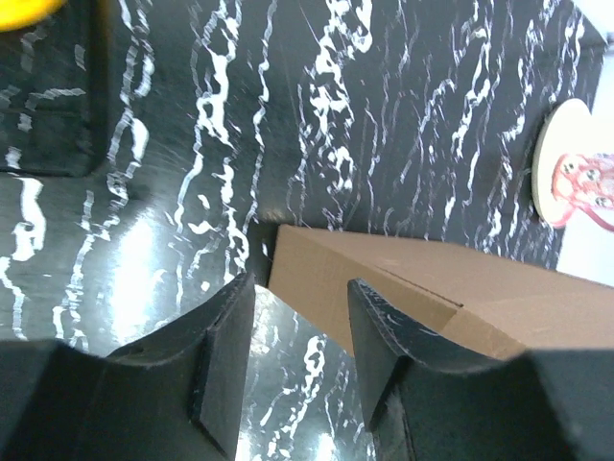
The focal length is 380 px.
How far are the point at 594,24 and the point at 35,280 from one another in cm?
84.7

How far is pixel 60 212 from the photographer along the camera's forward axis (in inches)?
9.24

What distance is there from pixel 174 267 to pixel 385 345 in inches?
9.20

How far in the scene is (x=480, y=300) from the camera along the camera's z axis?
0.678 feet

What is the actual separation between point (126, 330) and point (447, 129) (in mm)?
397

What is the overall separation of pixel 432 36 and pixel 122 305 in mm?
401

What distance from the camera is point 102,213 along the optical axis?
0.25 m

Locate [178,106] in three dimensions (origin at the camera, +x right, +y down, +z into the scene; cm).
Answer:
(-9.2, -9.1, 26.5)

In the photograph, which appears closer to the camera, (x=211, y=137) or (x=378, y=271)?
(x=378, y=271)

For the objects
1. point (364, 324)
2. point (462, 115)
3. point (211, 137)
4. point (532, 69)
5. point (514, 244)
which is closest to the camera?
point (364, 324)

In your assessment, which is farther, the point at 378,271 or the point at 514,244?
the point at 514,244

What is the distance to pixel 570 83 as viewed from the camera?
0.61 metres

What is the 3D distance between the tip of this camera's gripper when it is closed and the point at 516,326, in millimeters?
109

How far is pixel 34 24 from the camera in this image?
21.1 cm

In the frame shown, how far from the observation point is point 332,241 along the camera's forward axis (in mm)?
299

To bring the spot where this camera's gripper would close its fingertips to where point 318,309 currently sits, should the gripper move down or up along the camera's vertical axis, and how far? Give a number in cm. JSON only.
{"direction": "down", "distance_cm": 3.7}

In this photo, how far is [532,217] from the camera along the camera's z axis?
614 millimetres

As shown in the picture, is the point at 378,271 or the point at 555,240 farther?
the point at 555,240

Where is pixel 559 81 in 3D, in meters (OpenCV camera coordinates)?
(0.400, -0.243, 0.588)

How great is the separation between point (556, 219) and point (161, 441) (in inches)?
28.97

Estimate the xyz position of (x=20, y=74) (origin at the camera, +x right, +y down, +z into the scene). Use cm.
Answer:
(-16.5, -9.1, 21.2)

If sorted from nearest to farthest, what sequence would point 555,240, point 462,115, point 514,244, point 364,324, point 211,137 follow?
point 364,324
point 211,137
point 462,115
point 514,244
point 555,240

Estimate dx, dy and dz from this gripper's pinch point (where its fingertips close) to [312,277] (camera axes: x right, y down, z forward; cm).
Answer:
(0.5, 1.4, 13.7)

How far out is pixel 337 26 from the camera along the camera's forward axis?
0.33m

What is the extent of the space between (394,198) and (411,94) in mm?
112

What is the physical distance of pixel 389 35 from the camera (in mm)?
366

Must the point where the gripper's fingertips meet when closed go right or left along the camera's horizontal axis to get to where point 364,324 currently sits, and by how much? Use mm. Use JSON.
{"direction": "right", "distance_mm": 18}
